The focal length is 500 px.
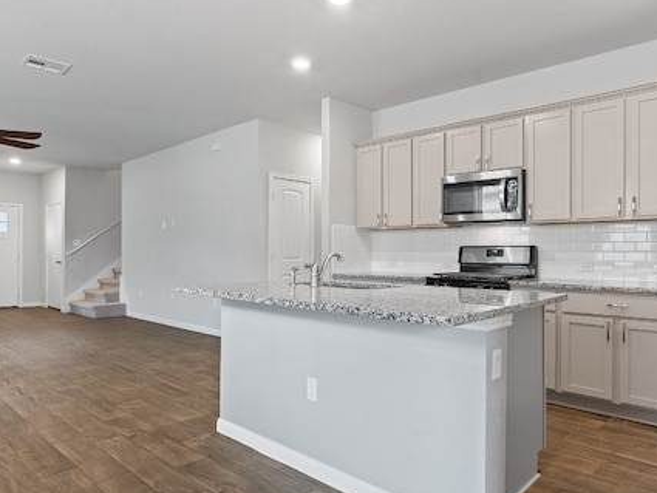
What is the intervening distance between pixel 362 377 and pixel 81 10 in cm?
295

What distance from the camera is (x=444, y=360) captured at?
1850 mm

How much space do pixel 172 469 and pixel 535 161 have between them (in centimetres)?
328

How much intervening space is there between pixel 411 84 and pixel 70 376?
4015 millimetres

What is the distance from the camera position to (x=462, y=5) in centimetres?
316

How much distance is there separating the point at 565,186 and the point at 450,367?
2444mm

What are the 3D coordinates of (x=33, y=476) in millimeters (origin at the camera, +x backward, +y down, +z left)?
(-2531, 1124, 1421)

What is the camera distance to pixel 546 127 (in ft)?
12.3

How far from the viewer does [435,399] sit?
1879 millimetres

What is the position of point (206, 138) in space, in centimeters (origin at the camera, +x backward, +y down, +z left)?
(-687, -142, 158)

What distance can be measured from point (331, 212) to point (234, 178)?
1.80 m

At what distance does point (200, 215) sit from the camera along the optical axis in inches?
272

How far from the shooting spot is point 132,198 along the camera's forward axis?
8.58m

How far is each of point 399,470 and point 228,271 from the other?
15.3 feet

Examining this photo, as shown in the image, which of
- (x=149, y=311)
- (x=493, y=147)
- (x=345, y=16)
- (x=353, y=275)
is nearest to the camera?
(x=345, y=16)

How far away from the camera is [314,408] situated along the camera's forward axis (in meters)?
2.42

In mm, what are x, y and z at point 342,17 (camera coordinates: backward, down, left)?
(-3407, -1521, -107)

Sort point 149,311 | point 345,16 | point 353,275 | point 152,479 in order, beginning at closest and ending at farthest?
point 152,479 → point 345,16 → point 353,275 → point 149,311

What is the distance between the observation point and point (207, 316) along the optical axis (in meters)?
6.64

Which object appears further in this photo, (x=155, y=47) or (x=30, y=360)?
(x=30, y=360)

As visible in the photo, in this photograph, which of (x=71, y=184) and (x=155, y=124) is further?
(x=71, y=184)

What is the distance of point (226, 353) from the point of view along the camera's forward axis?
3022mm

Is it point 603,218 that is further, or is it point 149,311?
point 149,311
